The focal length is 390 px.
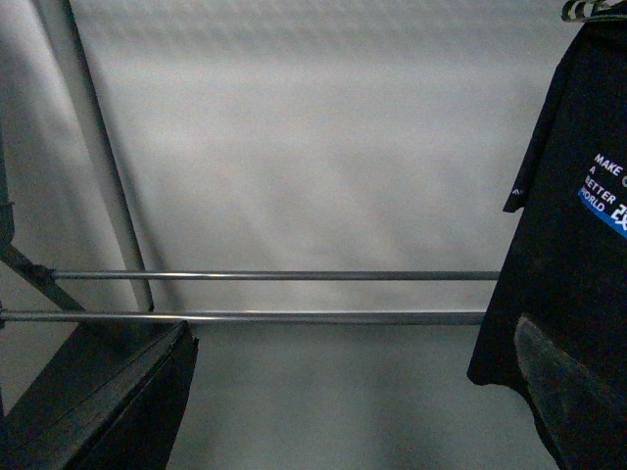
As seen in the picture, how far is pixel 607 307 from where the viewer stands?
57.2 centimetres

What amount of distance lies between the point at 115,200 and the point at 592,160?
126.0cm

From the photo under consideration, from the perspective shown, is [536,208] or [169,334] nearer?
[169,334]

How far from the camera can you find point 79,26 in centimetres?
96.1

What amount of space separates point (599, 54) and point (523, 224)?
281mm

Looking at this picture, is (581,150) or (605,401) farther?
(581,150)

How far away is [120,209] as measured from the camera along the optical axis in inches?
50.55

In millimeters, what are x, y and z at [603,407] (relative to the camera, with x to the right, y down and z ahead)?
(54, 31, 71)

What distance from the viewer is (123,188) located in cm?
119.2

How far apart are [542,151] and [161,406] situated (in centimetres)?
73.5

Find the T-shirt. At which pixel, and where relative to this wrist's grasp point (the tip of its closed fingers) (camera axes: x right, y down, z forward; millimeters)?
(578,225), offset (411, -45, 512)

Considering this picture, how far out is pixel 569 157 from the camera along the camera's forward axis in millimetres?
612

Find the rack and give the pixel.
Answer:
(295, 277)

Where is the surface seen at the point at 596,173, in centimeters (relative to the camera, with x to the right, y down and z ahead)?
(41.3, -9.7, 56.5)

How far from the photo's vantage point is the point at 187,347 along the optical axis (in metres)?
0.09

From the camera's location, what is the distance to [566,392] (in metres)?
0.08

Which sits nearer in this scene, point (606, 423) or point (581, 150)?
point (606, 423)

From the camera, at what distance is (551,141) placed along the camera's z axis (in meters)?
0.63
